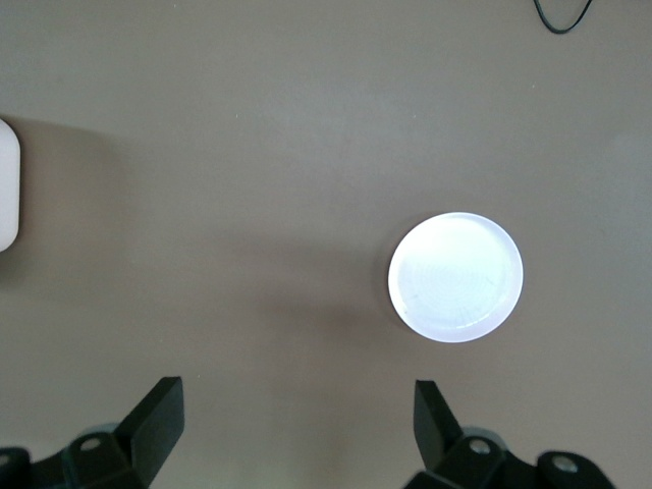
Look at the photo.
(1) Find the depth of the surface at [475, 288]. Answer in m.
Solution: I'd estimate 0.56 metres.
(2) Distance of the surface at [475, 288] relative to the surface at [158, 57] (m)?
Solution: Somewhere around 0.54 metres.
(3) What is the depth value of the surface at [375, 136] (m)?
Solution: I'd estimate 0.54 metres.
